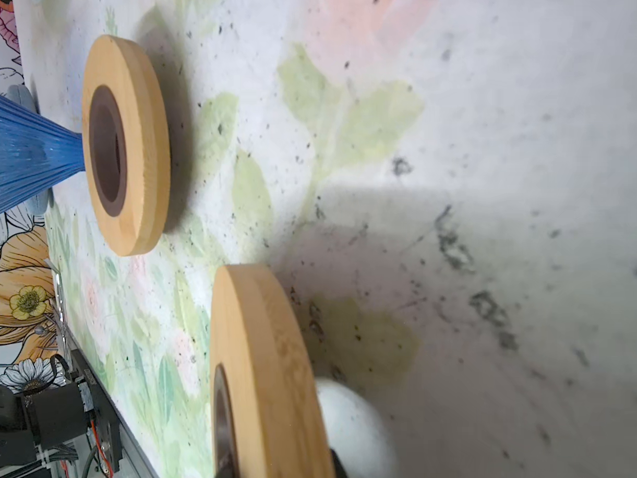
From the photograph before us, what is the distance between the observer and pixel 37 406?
0.328 meters

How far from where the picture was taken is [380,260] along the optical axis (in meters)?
0.098

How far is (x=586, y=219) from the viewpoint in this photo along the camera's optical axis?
0.068 metres

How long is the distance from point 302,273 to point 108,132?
144 mm

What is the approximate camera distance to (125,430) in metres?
0.328

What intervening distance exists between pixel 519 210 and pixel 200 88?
133 mm

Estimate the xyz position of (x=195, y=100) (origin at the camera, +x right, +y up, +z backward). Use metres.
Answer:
(-0.056, 0.058, -0.158)

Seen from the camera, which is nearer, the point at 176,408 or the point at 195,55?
the point at 195,55

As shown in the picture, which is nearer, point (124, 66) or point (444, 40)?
point (444, 40)

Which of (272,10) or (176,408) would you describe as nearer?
(272,10)

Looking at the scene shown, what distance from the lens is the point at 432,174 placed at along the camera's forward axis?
86mm

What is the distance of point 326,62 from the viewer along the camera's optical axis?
10.5 centimetres

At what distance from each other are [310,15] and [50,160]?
255mm

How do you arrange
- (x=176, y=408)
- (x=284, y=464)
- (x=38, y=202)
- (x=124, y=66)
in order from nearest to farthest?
(x=284, y=464), (x=124, y=66), (x=176, y=408), (x=38, y=202)

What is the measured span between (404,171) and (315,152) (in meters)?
0.031

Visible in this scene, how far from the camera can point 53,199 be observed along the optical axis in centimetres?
45.5

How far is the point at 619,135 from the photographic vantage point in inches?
2.55

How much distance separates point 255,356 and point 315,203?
0.054m

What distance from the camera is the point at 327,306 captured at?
0.113m

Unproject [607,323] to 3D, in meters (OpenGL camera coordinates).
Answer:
(0.050, -0.014, -0.067)

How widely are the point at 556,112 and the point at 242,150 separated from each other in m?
0.099

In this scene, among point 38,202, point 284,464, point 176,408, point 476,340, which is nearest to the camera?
point 284,464

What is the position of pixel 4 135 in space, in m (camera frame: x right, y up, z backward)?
(-0.224, 0.069, -0.232)
